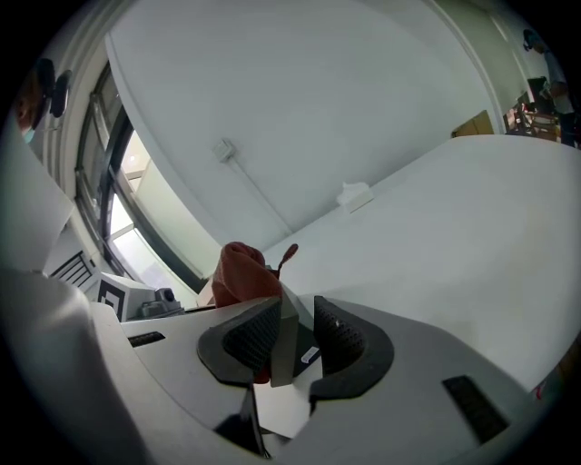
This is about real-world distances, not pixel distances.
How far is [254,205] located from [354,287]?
0.548 m

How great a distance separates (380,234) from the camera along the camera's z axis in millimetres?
264

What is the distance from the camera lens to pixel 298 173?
554 millimetres

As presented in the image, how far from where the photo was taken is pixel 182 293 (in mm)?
2028

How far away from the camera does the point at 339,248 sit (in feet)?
1.085

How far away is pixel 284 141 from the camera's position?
502mm

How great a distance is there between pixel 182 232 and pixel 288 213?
1.175 meters

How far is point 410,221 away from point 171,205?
162.4 cm

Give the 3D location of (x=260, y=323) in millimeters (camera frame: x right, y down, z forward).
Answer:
(-22, 60, 77)

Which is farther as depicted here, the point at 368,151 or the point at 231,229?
the point at 231,229

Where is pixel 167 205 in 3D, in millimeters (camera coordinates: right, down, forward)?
(-1218, -243, 1025)

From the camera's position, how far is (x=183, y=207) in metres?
1.024

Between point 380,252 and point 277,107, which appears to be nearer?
point 380,252

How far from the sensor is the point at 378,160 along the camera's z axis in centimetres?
49.7

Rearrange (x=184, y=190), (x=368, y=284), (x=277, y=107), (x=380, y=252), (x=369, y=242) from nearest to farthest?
(x=368, y=284) → (x=380, y=252) → (x=369, y=242) → (x=277, y=107) → (x=184, y=190)

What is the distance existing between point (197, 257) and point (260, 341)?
153.9cm

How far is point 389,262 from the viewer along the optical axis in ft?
0.663
